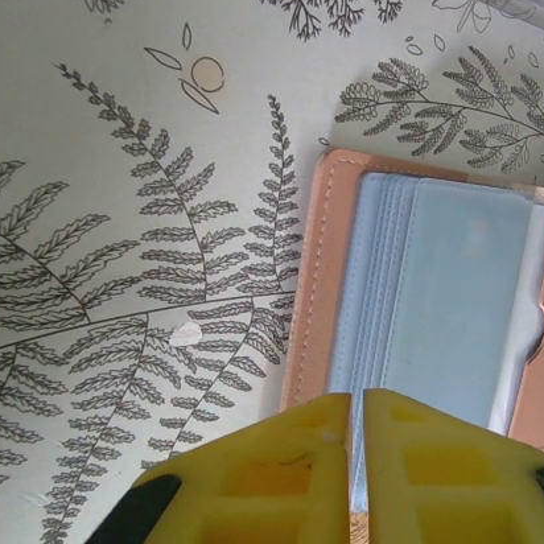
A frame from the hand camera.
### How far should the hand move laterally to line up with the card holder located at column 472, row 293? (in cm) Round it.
Right: 4 centimeters

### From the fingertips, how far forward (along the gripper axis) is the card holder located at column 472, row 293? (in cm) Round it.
~6 centimeters

